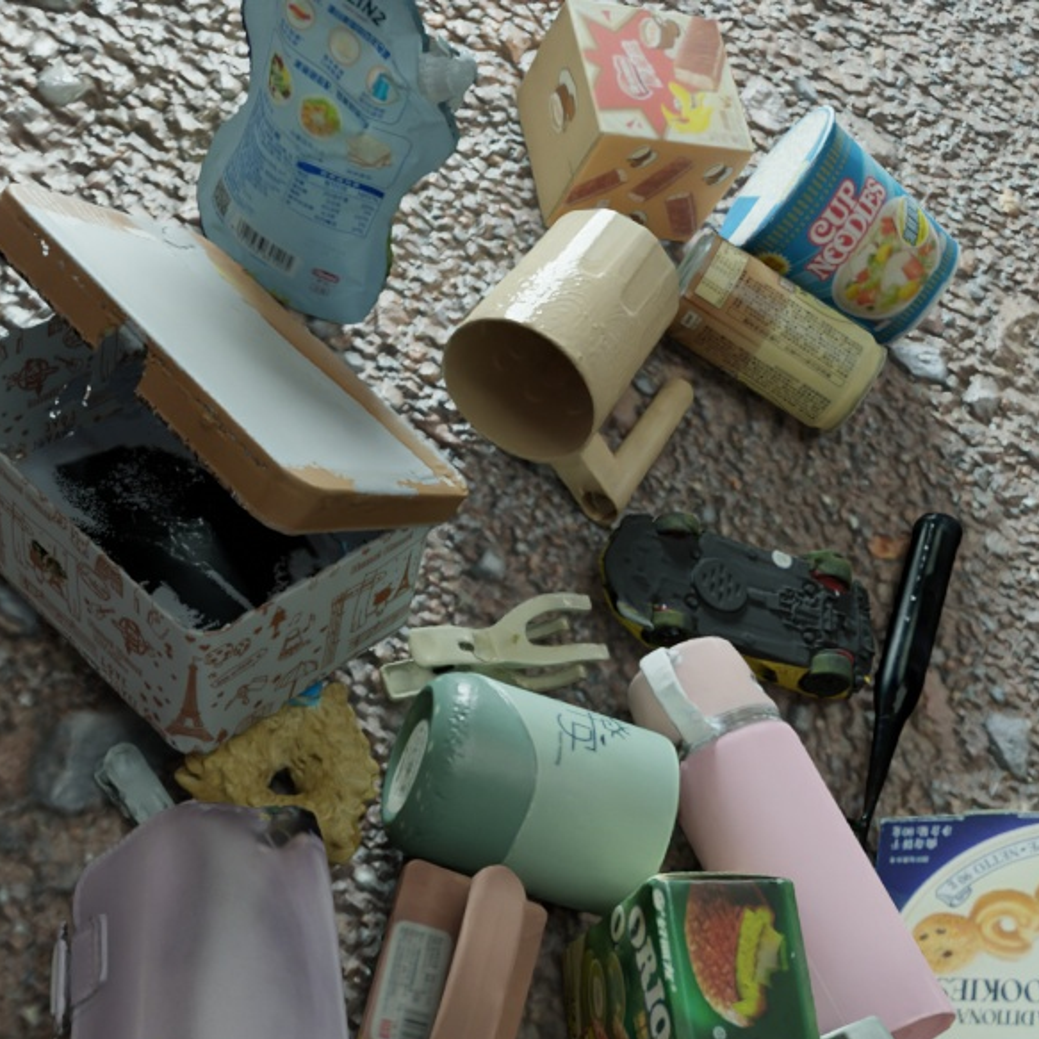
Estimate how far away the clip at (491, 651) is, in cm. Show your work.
Opposite edges: (390, 700), (605, 645)
Physical span ≈ 10.1 cm
Span in pixels = √((605 - 390)² + (700 - 645)²) = 222 px
Focal length ≈ 1640 px
Distance from the camera = focal length × physical span / span in pixels = 1640 × 10.1 / 222 = 74.6 cm
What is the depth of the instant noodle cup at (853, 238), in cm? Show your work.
Opposite edges: (762, 161), (940, 295)
Physical span ≈ 12.4 cm
Span in pixels = √((940 - 762)² + (295 - 161)²) = 223 px
Distance from the camera = focal length × physical span / span in pixels = 1640 × 12.4 / 223 = 91.2 cm
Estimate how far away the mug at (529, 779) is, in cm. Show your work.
Opposite edges: (392, 748), (671, 839)
Physical span ≈ 12.5 cm
Span in pixels = √((671 - 392)² + (839 - 748)²) = 293 px
Distance from the camera = focal length × physical span / span in pixels = 1640 × 12.5 / 293 = 70.0 cm
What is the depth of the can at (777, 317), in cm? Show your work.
Opposite edges: (678, 264), (868, 389)
Physical span ≈ 12.2 cm
Span in pixels = √((868 - 678)² + (389 - 264)²) = 227 px
Distance from the camera = focal length × physical span / span in pixels = 1640 × 12.2 / 227 = 88.1 cm
